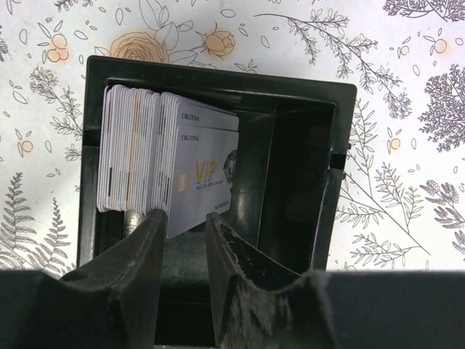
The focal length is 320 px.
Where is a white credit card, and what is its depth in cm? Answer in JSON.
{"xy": [205, 150], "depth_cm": 16.6}
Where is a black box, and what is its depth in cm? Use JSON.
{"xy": [295, 194], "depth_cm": 17.6}
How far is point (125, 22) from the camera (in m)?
0.202
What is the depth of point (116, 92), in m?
0.130
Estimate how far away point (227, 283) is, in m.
0.070
